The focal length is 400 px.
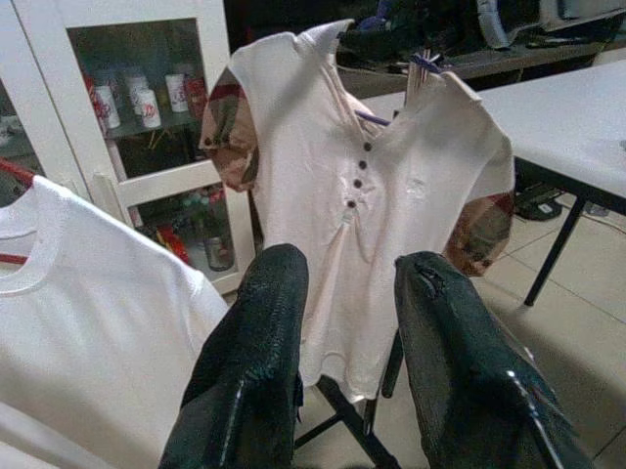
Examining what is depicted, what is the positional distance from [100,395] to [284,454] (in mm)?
346

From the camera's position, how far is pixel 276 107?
1.584 feet

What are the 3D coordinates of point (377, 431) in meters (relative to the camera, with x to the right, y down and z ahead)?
(0.135, 0.440, 0.902)

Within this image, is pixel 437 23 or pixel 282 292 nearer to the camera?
pixel 282 292

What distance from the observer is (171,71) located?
90.0cm

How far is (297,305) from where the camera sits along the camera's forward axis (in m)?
0.079

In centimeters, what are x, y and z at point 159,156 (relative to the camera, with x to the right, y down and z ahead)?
(-37.7, -19.1, 95.4)

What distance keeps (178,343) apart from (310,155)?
10.87 inches

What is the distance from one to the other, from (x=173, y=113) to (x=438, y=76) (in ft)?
2.378

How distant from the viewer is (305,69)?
0.436m

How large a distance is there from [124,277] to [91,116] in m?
0.672

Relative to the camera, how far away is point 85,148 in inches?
32.44

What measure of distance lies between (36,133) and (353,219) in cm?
66.6

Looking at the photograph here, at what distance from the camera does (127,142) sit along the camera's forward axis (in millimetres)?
908

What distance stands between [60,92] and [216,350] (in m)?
0.878

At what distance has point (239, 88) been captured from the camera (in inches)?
20.09

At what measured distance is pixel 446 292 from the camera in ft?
0.252

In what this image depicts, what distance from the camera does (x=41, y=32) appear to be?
68.9cm

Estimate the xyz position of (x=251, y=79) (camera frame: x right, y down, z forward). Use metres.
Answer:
(-0.080, -0.191, 0.484)

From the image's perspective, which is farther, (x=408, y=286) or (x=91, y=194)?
(x=91, y=194)

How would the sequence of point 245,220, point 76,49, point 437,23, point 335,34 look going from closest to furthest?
point 437,23 < point 335,34 < point 76,49 < point 245,220

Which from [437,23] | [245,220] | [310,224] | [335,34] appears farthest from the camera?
[245,220]

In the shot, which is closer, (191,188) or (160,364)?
(160,364)
